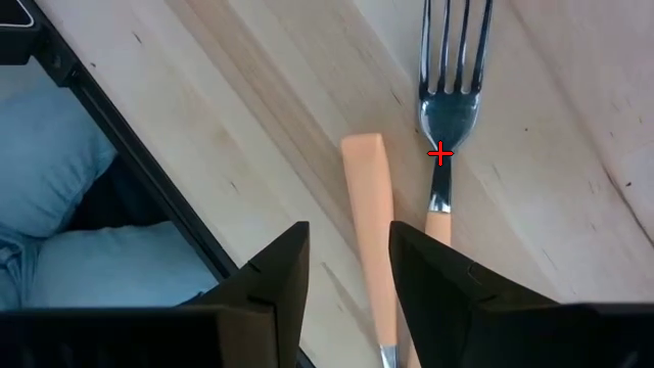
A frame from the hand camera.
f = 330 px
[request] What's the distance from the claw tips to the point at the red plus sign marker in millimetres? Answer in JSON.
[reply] {"result_mm": 58}
